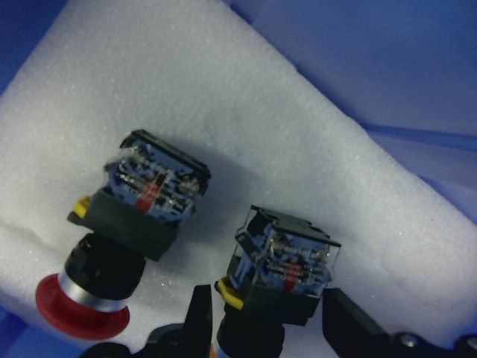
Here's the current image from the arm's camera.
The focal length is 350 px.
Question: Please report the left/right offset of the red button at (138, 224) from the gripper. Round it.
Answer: Something like 0.05 metres to the left.

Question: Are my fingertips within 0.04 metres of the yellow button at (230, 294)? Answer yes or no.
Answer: yes

